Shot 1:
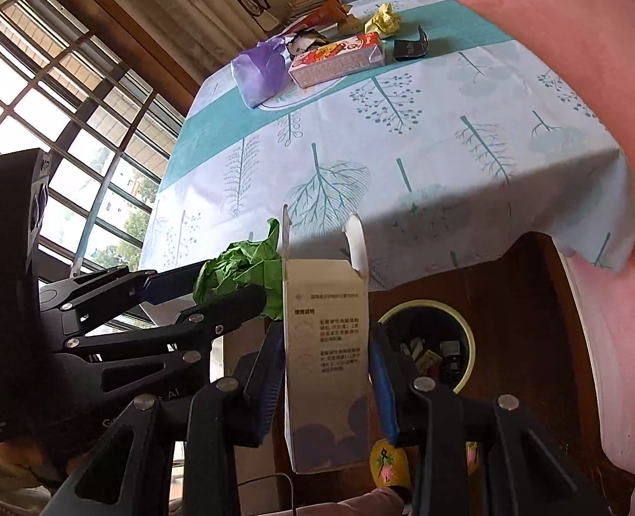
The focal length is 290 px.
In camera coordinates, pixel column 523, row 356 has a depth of 61 cm.
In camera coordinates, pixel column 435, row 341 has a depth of 71 cm.
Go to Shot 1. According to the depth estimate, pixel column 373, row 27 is 33 cm from the camera.
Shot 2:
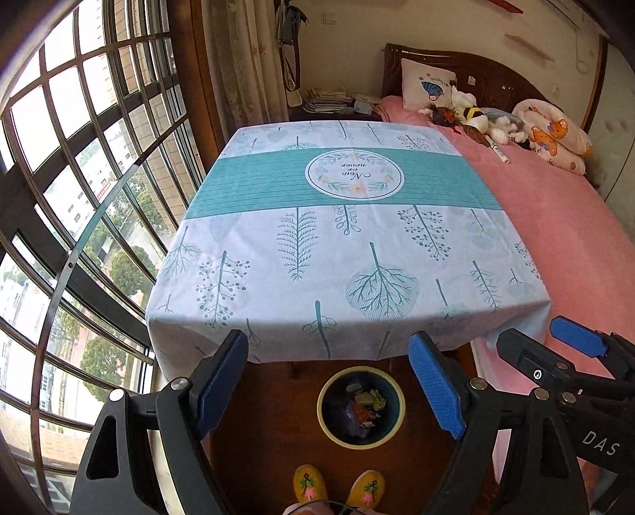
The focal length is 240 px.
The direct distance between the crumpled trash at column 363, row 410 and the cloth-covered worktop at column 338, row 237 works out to 59 cm.
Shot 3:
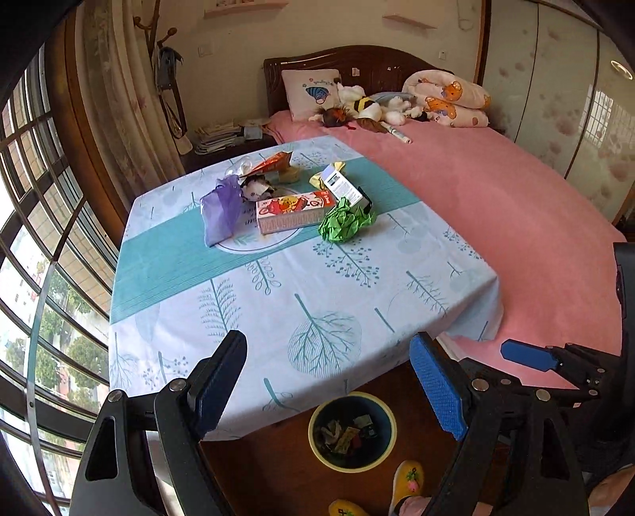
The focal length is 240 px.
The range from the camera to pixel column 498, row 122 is 180 cm.
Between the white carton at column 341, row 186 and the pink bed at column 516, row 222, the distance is 69 cm.
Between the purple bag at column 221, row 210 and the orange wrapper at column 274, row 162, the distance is 15 cm.
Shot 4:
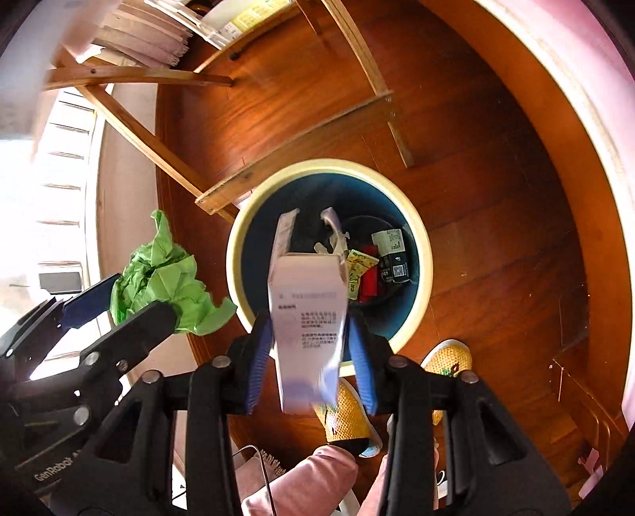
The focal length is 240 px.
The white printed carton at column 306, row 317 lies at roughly 11 cm from the camera.
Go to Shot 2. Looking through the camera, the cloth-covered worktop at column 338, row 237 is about 37 cm away.
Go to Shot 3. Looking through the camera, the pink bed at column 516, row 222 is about 67 cm away.
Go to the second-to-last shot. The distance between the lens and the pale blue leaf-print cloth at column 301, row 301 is 34 cm.
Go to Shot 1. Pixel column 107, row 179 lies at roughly 62 cm from the camera.
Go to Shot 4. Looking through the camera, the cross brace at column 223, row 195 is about 41 cm away.
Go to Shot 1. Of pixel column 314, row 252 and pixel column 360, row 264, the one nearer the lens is pixel column 360, row 264.
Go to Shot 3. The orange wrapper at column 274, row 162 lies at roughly 43 cm from the camera.
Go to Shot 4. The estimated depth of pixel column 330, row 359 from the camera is 12 cm.
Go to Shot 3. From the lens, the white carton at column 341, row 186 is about 42 cm away.
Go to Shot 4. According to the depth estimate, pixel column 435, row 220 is 43 cm from the camera.
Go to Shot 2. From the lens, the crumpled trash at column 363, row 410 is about 68 cm away.
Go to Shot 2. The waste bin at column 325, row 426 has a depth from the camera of 55 cm.
